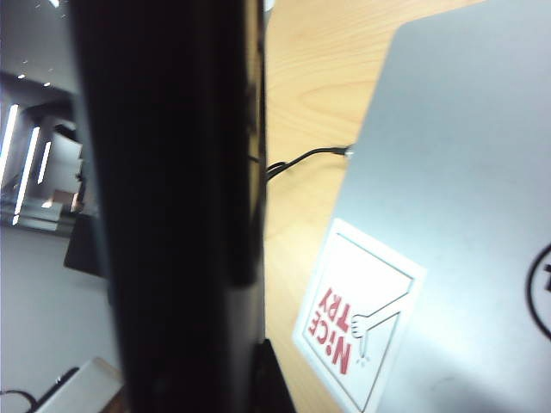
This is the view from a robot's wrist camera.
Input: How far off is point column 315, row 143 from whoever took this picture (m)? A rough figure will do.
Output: Roughly 0.36m from the viewpoint.
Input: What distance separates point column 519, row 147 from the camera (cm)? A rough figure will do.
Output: Point column 519, row 147 sits about 16cm away.
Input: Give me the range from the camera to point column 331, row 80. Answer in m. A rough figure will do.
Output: Point column 331, row 80 sits about 0.36m away.
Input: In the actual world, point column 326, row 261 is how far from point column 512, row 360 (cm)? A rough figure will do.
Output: Approximately 13cm.
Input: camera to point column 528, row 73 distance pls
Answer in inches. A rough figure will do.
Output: Close to 6in.
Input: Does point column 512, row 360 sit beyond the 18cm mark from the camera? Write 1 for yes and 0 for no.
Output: 0
